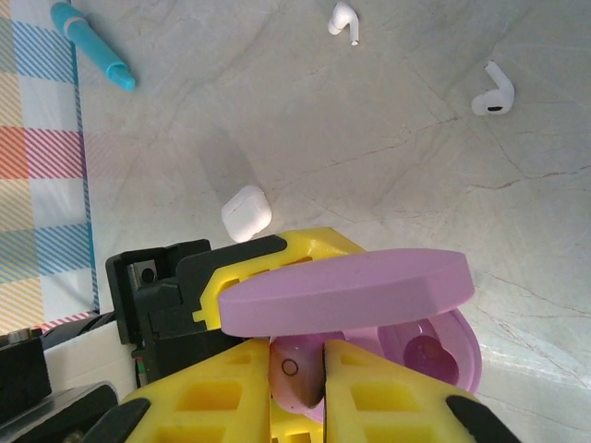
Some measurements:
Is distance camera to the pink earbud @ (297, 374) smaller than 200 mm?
Yes

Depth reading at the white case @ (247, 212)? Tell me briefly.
Approximately 349 mm.

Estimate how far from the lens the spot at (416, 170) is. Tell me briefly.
Roughly 259 mm.

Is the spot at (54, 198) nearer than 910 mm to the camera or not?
Yes

